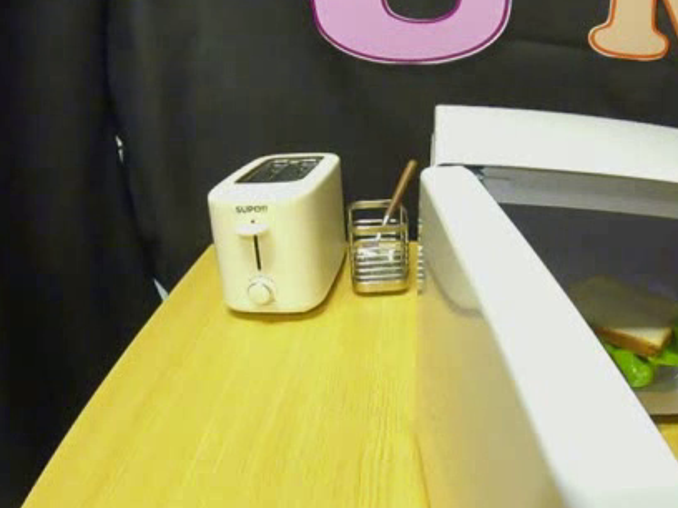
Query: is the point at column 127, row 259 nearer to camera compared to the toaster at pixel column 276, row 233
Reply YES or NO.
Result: NO
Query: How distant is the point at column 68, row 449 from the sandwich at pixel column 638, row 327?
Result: About 54.1 centimeters.
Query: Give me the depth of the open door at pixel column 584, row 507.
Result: Around 9.3 centimeters.
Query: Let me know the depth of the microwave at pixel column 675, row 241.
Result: 49.1 centimeters.
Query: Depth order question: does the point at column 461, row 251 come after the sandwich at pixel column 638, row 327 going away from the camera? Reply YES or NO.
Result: NO
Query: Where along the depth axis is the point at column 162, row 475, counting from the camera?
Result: Somewhere near 38.4 centimeters.
